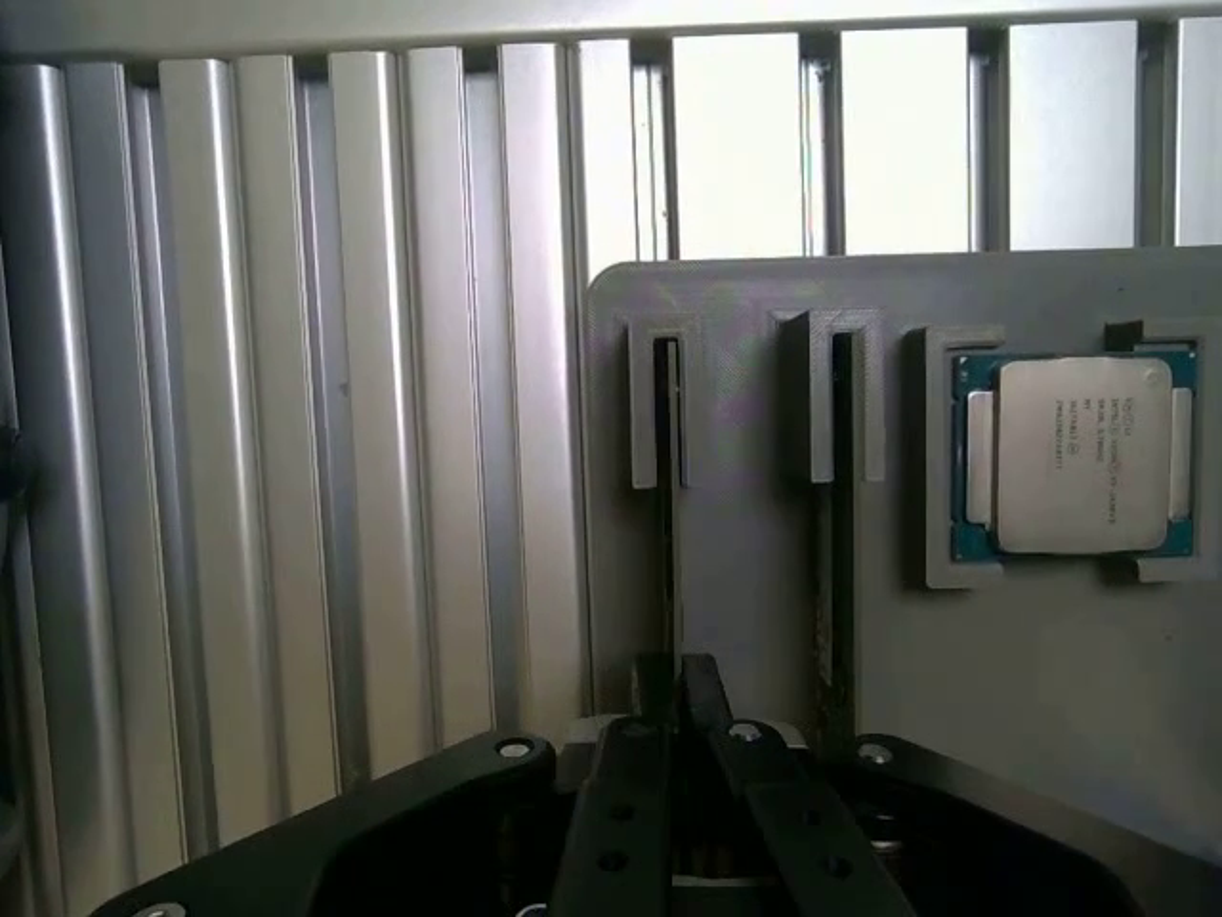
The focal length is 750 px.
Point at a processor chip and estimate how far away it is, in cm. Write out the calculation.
Location: (1083, 421)
Opposite edges: (1083, 358), (1083, 553)
Size in pixels = 553 − 358 = 195 px
True size ≈ 4.2 cm
Distance = focal length × true size ÷ size in pixels = 750 × 4.2 ÷ 195 = 16.2 cm
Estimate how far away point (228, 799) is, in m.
0.187
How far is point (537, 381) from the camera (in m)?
0.182
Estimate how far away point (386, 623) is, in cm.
18.5
